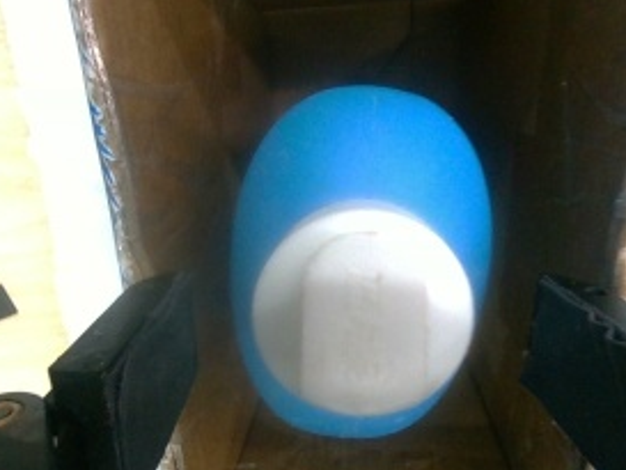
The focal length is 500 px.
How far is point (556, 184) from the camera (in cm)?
12.1
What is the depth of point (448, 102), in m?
0.23
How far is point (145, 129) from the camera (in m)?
0.10
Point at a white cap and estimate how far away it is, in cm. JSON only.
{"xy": [361, 301], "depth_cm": 6.7}
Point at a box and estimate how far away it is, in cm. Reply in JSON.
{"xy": [553, 69], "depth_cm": 12.3}
